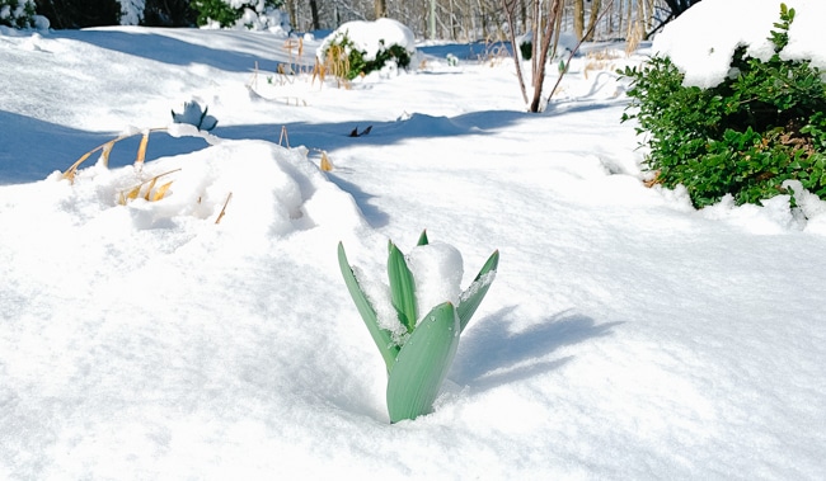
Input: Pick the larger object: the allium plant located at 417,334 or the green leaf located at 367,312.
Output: the allium plant
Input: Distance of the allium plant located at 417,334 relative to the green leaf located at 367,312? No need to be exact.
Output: approximately 6 cm
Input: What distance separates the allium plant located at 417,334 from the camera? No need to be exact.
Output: approximately 57 cm
